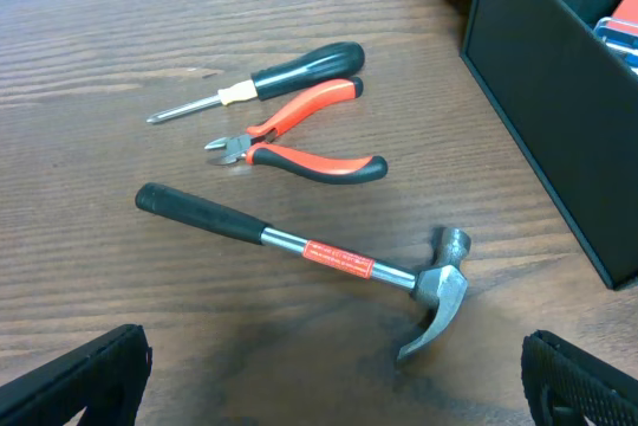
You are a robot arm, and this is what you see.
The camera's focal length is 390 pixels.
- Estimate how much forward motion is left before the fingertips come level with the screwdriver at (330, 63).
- approx. 19.8 cm
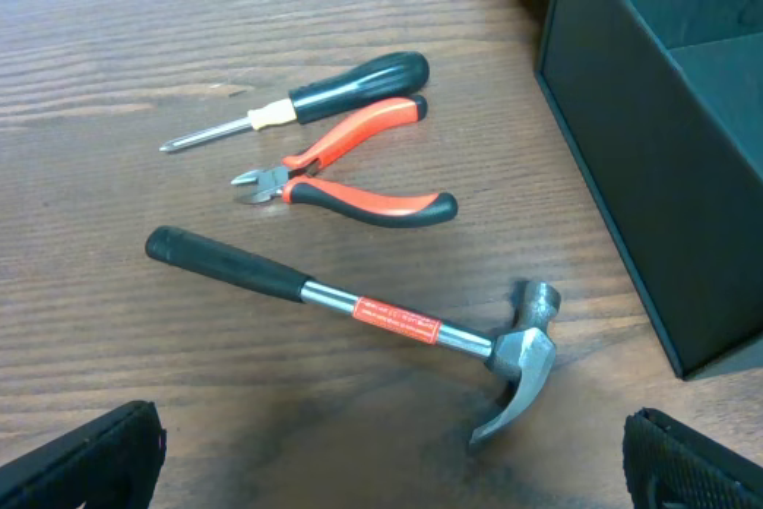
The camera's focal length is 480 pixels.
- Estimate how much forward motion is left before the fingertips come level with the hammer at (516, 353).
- approx. 7.0 cm
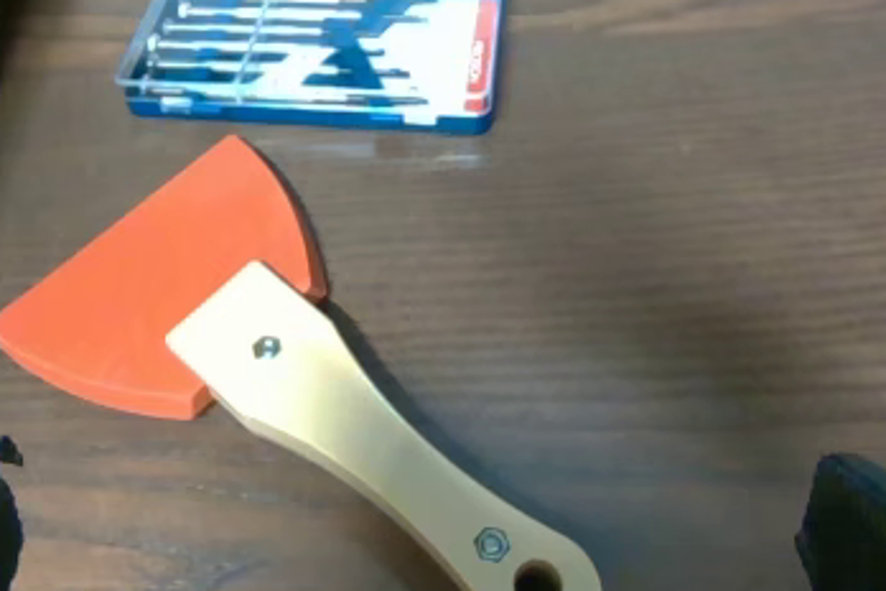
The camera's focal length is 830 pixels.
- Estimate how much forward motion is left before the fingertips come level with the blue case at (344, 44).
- approx. 22.1 cm
